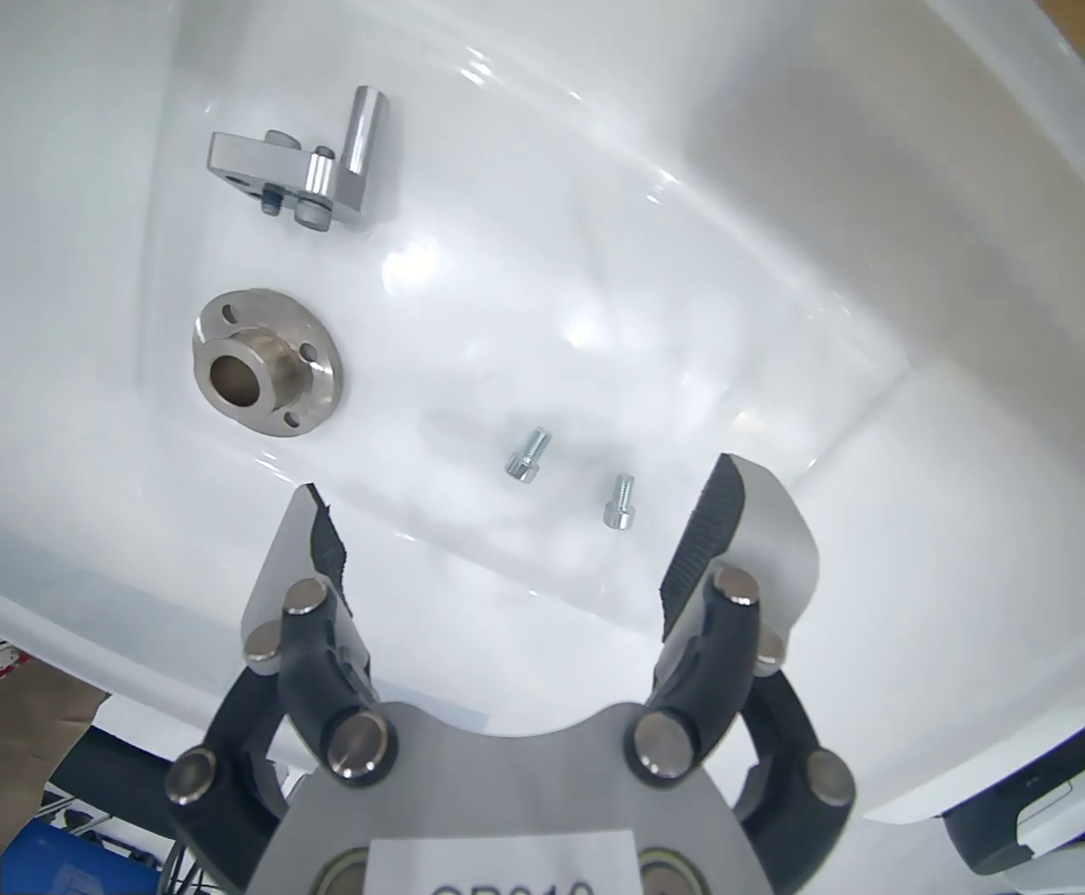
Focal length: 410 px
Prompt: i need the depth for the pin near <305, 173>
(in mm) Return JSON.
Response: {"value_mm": 114}

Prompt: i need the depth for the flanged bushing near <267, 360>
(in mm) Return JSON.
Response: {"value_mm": 142}

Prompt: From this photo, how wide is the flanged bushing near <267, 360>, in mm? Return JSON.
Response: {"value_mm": 50}

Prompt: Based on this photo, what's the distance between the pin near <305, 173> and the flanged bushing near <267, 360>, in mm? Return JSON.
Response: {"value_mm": 63}

